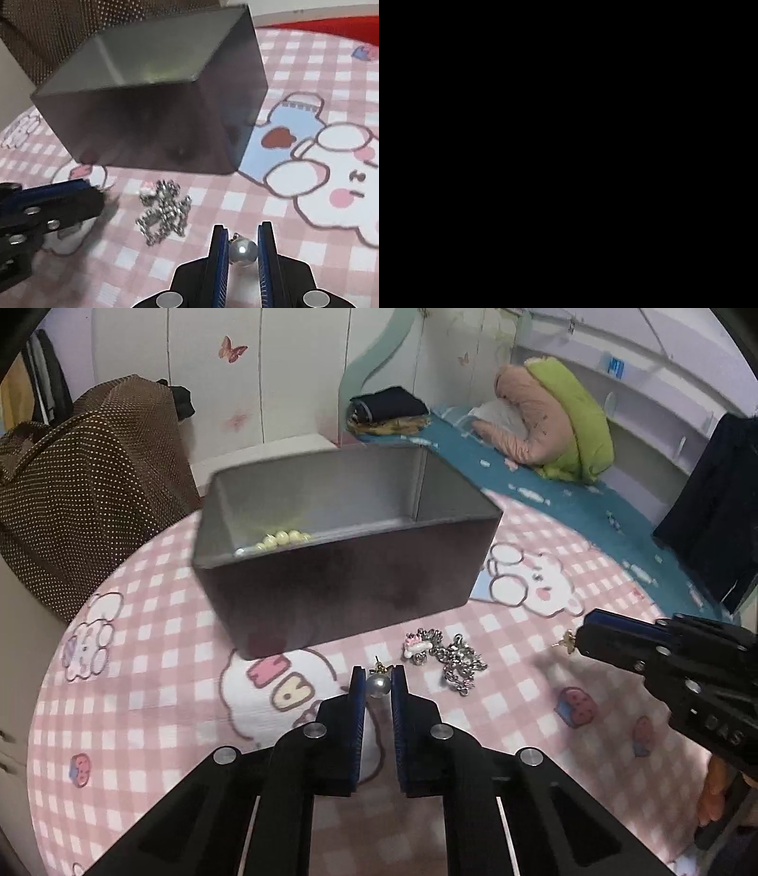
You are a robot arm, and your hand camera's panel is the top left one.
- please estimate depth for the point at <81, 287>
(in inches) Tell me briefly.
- Relative to the camera, the point at <81, 287> sits at a depth of 7.0 inches.
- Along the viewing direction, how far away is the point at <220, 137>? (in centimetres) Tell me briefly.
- The distance between the lens and the point at <220, 137> is 18.1 centimetres.
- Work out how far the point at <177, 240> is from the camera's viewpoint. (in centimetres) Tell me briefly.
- Looking through the camera, the point at <177, 240> is about 17.9 centimetres away.
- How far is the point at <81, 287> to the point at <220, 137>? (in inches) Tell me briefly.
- A string stretched from the point at <81, 287> to the point at <220, 137> would measure 4.7 inches.
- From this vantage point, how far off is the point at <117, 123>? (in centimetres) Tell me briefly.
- The point at <117, 123> lies at roughly 20.1 centimetres from the camera.
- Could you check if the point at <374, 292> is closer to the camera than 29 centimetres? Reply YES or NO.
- YES.
